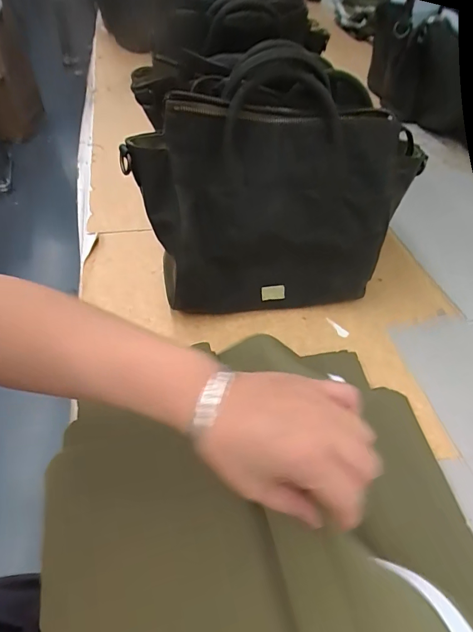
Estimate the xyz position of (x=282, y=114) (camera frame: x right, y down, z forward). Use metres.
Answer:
(0.047, -0.202, 0.404)

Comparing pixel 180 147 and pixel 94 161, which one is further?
pixel 94 161

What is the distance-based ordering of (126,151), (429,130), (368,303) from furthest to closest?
(429,130) > (368,303) > (126,151)

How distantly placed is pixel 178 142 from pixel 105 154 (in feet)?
1.21

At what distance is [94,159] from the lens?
696mm

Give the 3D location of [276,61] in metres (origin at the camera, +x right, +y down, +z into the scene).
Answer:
(0.035, -0.226, 0.359)

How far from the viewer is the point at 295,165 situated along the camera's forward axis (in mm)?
410

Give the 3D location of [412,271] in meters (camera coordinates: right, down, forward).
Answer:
(0.229, -0.058, 0.524)

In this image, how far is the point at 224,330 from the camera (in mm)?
467

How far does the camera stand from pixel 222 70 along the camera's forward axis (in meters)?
0.42

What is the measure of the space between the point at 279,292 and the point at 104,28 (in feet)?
3.40

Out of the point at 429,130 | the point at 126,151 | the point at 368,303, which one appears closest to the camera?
the point at 126,151

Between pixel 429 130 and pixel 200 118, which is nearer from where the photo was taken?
pixel 200 118

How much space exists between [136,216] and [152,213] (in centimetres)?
18.2

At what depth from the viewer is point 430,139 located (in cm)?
75.8

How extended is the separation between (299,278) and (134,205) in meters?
0.28

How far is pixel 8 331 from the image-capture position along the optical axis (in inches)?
9.89

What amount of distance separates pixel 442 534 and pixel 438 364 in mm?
174

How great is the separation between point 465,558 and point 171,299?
1.154 ft

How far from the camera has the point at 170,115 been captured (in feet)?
1.24

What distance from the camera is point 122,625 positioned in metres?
0.29

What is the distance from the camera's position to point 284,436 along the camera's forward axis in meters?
0.22
